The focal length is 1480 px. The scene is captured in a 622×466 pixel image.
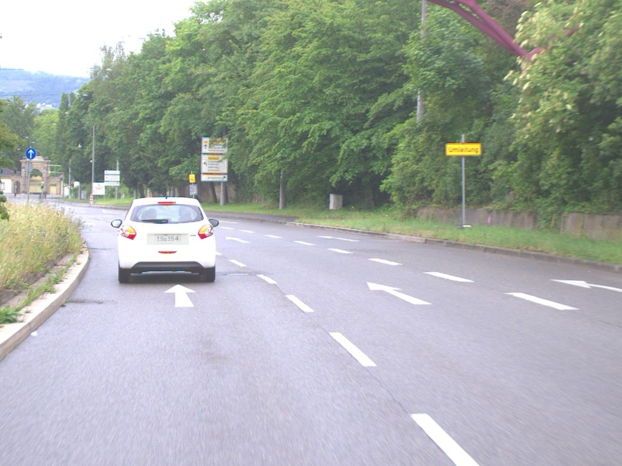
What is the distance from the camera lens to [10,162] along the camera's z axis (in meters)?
24.1

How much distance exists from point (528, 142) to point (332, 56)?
104ft

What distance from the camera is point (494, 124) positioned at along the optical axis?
48012 mm

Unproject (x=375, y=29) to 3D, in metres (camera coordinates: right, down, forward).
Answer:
(3.16, -9.90, 72.62)

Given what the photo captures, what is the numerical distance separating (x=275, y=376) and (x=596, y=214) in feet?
82.7

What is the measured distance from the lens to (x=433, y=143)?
4979cm

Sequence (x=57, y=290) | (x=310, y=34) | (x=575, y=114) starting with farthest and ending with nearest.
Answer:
(x=310, y=34) → (x=575, y=114) → (x=57, y=290)

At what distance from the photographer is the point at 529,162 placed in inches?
1718

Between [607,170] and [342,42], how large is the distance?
3563cm

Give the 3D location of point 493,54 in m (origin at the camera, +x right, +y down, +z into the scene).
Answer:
(6.44, -6.26, 52.51)

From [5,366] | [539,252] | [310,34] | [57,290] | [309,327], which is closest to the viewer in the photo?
[5,366]

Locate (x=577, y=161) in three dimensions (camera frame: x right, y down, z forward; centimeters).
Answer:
(674, -181, 3775)

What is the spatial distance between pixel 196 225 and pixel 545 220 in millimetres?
18537

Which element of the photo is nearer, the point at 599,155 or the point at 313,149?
the point at 599,155

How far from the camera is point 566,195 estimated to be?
38.7 m

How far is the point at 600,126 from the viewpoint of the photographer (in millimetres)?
33347

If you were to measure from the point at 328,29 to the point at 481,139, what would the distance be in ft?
76.8

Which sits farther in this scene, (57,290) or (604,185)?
(604,185)

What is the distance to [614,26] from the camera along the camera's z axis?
31450mm

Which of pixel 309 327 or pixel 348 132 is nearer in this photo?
pixel 309 327

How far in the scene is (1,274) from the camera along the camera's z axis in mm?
17857

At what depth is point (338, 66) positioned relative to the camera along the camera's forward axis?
2763 inches

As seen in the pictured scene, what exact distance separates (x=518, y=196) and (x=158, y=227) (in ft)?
74.8
